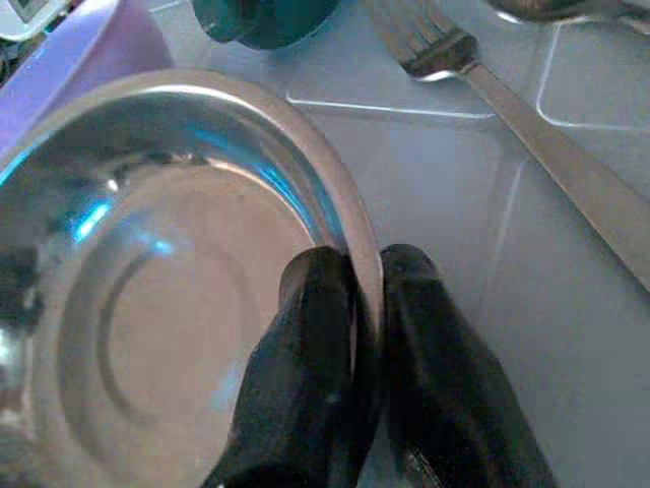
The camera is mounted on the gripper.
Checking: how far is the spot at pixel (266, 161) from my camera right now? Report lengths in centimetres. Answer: 11.5 centimetres
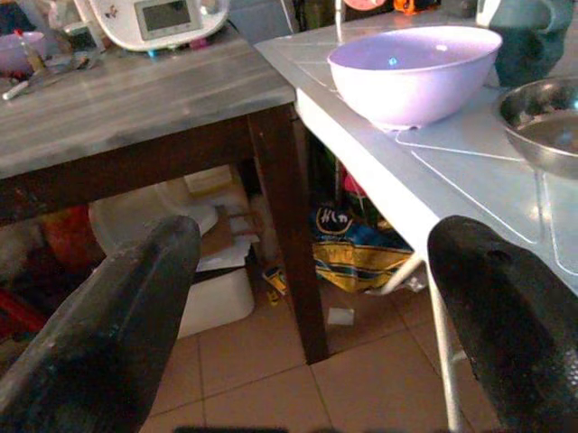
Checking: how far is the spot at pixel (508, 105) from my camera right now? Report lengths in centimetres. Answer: 27.5 centimetres
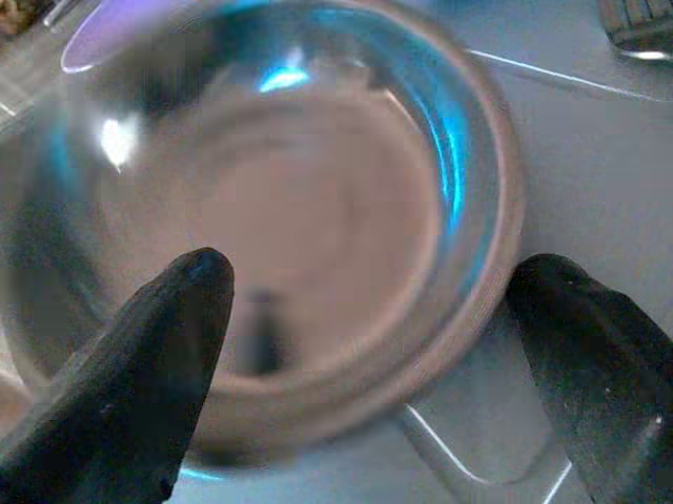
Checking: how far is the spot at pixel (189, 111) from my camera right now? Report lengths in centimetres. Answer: 16.7 centimetres
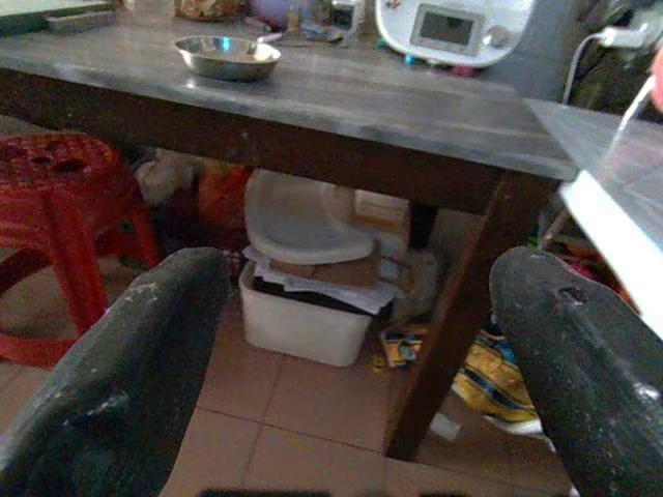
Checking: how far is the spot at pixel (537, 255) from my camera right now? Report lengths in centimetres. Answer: 9.2 centimetres
